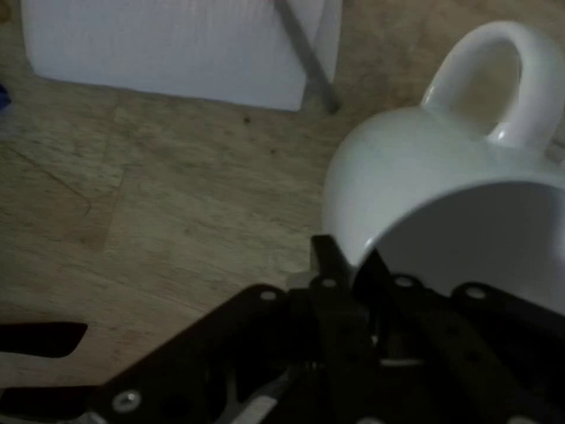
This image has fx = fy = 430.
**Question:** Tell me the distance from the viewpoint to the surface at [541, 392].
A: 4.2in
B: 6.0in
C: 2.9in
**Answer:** A

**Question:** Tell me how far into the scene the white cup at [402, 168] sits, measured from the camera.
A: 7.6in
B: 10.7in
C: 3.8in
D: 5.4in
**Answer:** D

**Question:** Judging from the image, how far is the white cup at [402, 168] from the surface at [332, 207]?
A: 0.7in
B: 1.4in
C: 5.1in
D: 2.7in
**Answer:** B

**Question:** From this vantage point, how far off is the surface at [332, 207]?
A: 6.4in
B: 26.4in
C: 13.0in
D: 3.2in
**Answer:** A

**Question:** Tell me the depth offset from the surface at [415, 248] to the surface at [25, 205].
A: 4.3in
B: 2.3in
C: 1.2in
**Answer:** B

